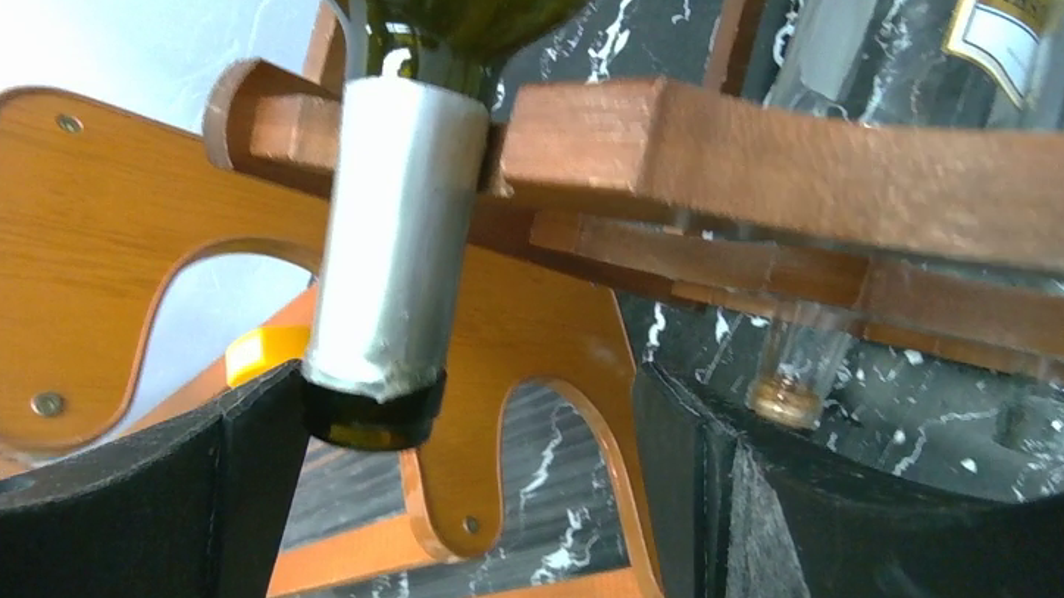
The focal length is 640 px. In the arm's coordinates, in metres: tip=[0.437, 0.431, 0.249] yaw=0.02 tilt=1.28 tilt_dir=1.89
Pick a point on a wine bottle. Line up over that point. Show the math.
Wine bottle: at (444, 2)
Going straight down, the gripper lands at: (474, 374)
Offset right in the picture ≈ 0.037 m (measured in the arm's xy plane; from this camera angle, the point appears left of the landing spot)
Offset up in the picture ≈ 0.055 m
Picture right, in the arm's axes = (cos(yaw), sin(yaw)) = (cos(0.02), sin(0.02)) = (1.000, 0.020)
Picture up, in the arm's axes = (-sin(yaw), cos(yaw)) = (-0.020, 1.000)
Move = offset right × picture right + offset up × picture up = 0.037 × (1.000, 0.020) + 0.055 × (-0.020, 1.000) = (0.036, 0.056) m
Goal = tip + move = (0.437, 0.431) + (0.036, 0.056) = (0.473, 0.487) m
Distance to move = √(0.036² + 0.056²) = 0.067 m
Lined up before the move (within 0.02 m)? 0.067 ≥ 0.02, so no
